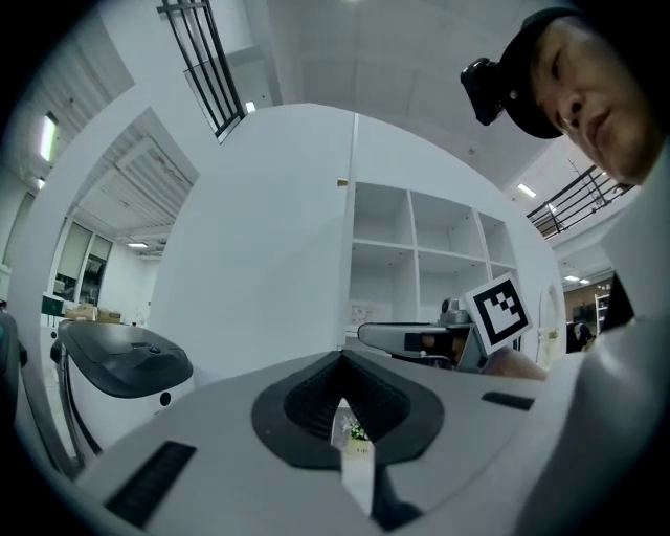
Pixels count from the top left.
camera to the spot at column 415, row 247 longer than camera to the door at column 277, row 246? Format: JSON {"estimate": false}
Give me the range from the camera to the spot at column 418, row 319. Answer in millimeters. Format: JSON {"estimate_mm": 498}
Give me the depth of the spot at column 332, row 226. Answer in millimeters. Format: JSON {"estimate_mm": 861}
